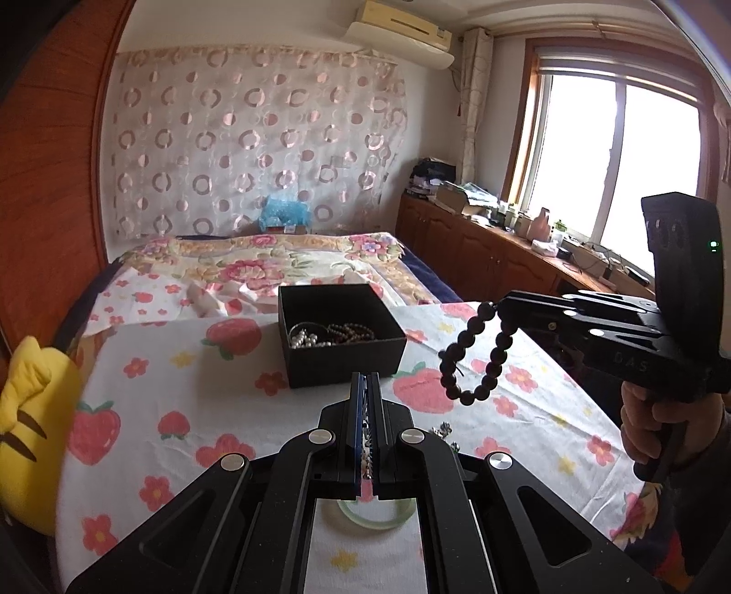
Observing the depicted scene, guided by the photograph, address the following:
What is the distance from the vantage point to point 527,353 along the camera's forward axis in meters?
0.417

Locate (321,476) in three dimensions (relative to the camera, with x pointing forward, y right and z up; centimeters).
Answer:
(6.7, -1.2, -4.5)

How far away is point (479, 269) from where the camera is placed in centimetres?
163.0

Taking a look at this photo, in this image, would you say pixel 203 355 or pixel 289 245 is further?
pixel 289 245

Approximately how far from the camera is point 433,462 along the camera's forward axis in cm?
6.6

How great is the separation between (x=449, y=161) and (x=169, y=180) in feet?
7.371

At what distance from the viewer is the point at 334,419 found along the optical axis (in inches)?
3.69

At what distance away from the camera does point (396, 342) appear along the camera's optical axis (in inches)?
11.79

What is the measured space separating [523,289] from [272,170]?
1840 millimetres

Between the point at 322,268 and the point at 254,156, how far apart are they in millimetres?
1190

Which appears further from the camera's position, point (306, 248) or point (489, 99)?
point (489, 99)

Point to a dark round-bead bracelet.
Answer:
(475, 357)

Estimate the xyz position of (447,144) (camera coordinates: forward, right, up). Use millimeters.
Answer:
(2112, 737, 1480)

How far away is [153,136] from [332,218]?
1.579 metres

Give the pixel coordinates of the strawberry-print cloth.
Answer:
(183,402)

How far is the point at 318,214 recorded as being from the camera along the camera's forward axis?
6.889 ft

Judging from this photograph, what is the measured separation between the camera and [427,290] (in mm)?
1194

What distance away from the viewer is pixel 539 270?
124.4 cm
